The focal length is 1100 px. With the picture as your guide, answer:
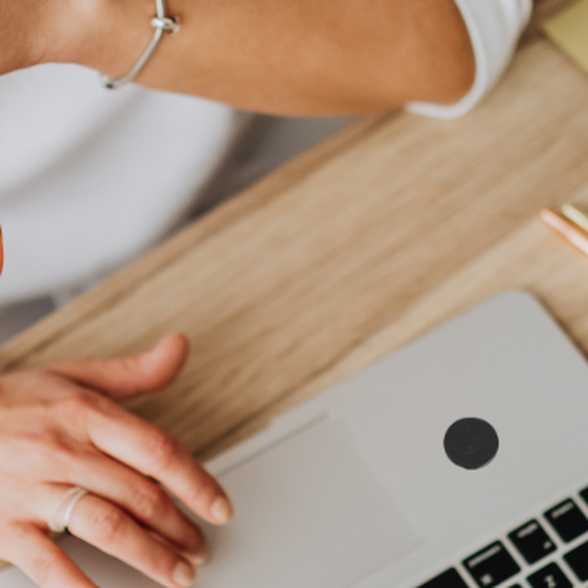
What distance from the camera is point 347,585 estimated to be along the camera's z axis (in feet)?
2.00

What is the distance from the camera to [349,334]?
27.1 inches

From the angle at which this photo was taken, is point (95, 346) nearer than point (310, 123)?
Yes

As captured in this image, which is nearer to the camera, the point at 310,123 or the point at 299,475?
the point at 299,475

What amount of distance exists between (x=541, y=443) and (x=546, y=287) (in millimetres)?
107

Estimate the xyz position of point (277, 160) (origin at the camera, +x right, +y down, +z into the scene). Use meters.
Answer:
(-0.01, -0.11, 0.96)

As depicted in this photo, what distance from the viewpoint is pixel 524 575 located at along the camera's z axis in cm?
59

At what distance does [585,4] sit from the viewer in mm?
763

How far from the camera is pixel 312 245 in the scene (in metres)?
0.72

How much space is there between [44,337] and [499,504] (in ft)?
1.00

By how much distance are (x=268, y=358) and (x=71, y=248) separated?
238 millimetres

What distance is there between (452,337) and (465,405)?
4 centimetres

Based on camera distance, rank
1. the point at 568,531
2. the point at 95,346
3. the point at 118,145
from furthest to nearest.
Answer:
the point at 118,145, the point at 95,346, the point at 568,531

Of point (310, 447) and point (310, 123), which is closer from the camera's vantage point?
point (310, 447)

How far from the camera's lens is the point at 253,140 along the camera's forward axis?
0.97 metres

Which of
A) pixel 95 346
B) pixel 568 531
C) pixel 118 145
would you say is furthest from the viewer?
pixel 118 145

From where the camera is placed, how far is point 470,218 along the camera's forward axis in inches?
27.9

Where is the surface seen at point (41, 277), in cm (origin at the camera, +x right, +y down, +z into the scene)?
(-19, -1, 87)

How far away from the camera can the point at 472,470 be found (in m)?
0.63

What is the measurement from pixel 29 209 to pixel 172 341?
0.23 meters

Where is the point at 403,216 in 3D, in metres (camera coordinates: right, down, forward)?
(0.07, -0.05, 0.72)

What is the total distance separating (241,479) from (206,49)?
264 mm

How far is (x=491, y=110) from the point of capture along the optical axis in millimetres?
746
